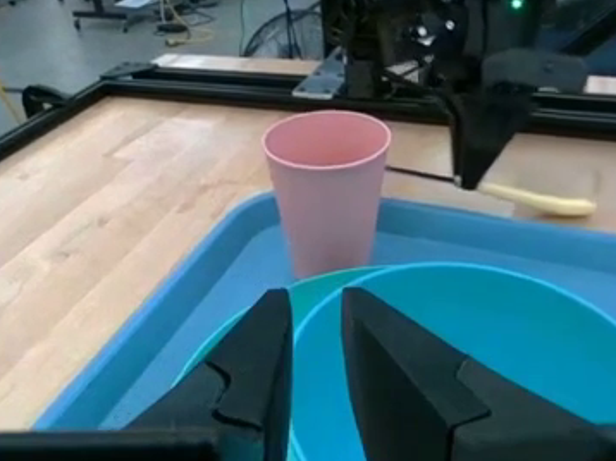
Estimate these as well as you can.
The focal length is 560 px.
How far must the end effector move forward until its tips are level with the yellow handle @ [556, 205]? about 32.1 centimetres
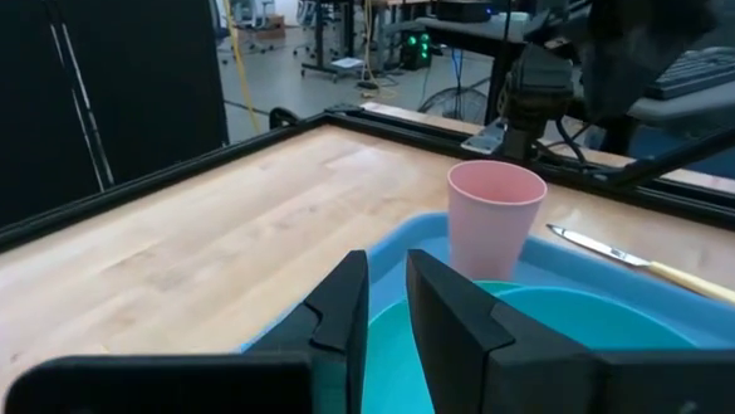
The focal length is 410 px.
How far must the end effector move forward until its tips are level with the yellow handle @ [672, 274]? about 25.1 centimetres
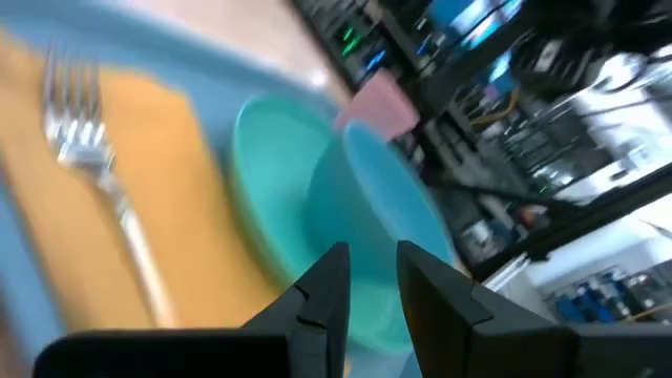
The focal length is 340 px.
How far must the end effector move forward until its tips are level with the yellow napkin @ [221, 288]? about 6.3 centimetres
